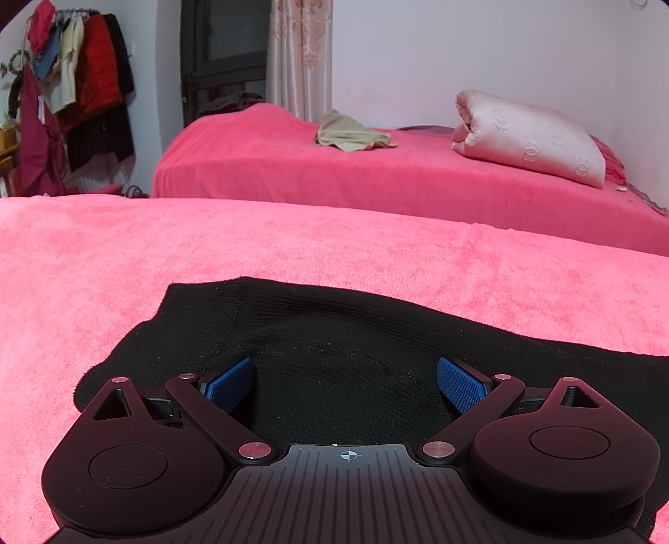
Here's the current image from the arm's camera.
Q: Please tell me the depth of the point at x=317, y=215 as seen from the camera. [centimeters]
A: 33.8 cm
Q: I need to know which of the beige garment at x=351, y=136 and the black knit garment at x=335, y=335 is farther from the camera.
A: The beige garment
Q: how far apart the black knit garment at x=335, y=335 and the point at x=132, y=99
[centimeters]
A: 187.9 cm
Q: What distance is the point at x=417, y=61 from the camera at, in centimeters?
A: 104.2 cm
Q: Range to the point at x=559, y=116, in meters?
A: 0.709 m
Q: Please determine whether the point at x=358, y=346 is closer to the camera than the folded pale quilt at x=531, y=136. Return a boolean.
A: True
